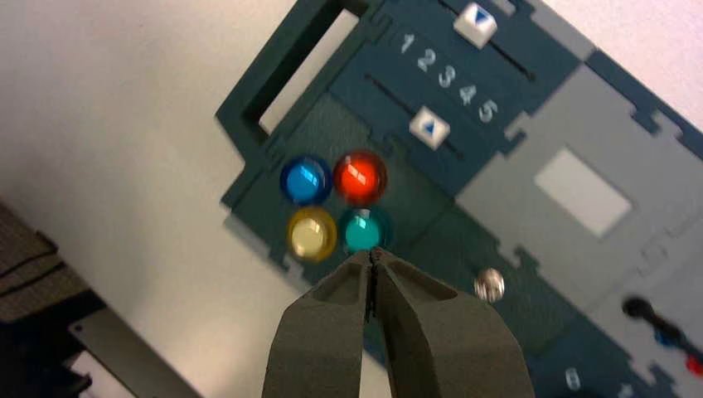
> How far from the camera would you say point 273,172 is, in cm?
Roughly 22.1 centimetres from the viewpoint.
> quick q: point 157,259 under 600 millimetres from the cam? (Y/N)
Y.
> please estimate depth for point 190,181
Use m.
0.326 metres or so.
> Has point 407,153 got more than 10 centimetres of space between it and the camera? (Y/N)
Y.
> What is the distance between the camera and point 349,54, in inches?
About 8.1 inches.
